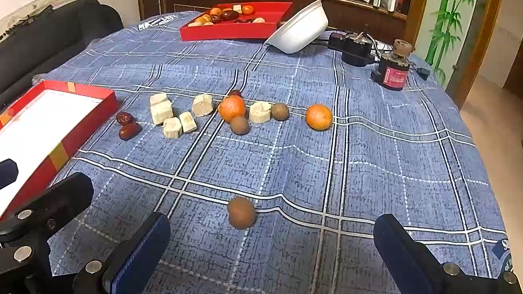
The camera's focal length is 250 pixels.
Q: dist the orange at x=317, y=115 to the smaller red tray at x=273, y=12?
A) 0.498 metres B) 0.970 metres
A: A
Q: please estimate depth for the round brown fruit at x=242, y=216
A) 0.404 metres B) 0.042 metres C) 0.190 metres D) 0.089 metres
A: C
Q: The round brown fruit at x=242, y=216 width?
A) 0.011 metres B) 0.021 metres C) 0.005 metres
A: B
